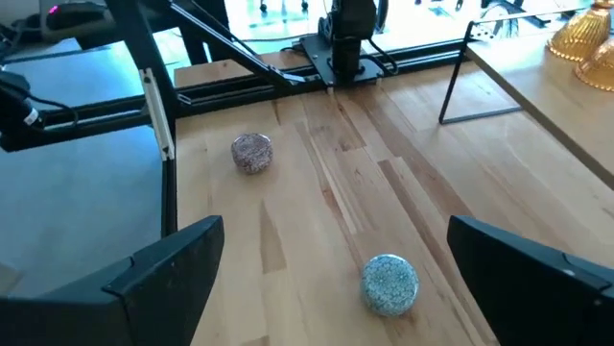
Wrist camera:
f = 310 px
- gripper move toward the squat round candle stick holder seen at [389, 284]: 7.1cm right; 17.7cm down; 17.7cm forward
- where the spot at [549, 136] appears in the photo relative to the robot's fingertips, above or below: above
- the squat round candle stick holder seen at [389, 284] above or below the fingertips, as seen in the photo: below
